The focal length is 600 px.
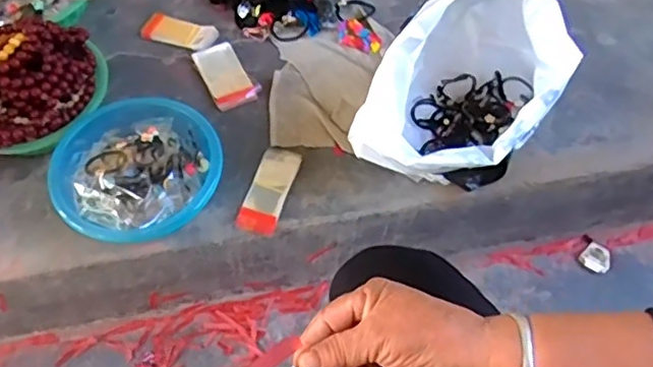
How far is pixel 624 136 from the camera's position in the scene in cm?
90.9

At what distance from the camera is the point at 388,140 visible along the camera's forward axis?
0.792 meters

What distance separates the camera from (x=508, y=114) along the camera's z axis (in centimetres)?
92.1

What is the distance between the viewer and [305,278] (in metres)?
0.951

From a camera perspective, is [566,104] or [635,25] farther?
[635,25]

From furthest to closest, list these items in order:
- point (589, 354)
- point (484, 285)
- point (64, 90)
point (484, 285) → point (64, 90) → point (589, 354)

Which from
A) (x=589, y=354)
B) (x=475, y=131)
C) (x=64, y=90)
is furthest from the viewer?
(x=475, y=131)

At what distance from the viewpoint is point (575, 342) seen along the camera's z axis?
0.367 m

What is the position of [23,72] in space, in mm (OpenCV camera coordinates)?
(-416, -153, 795)

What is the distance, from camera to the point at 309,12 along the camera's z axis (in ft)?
3.377

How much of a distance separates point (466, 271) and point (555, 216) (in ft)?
0.530

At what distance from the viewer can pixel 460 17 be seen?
0.875 meters

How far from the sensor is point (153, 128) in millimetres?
807

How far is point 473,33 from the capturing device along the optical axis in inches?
35.82

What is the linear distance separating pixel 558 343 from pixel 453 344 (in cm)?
6.1

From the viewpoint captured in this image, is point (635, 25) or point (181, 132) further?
point (635, 25)

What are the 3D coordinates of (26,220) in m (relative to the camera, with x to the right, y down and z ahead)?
(-0.426, 0.052, 0.820)

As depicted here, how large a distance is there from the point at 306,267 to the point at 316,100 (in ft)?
0.859

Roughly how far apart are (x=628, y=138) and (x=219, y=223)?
596 mm

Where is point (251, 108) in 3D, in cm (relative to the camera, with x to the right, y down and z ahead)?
(-11.9, -11.9, 94.4)

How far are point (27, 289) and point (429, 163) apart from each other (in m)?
0.561

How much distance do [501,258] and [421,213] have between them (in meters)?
0.222

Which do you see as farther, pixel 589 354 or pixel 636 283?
pixel 636 283
